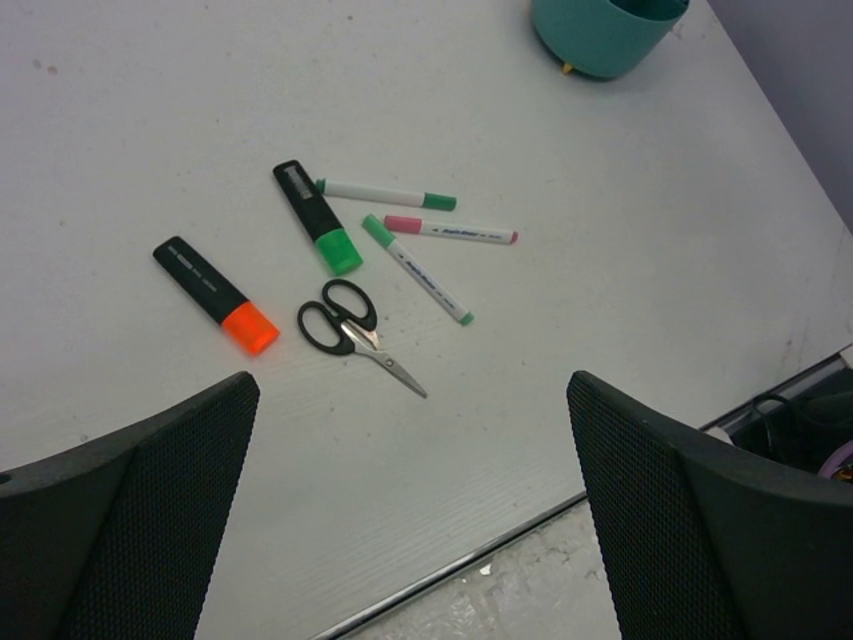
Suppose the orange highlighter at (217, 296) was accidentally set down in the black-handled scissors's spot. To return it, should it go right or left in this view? left
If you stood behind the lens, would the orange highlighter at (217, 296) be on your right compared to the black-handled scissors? no
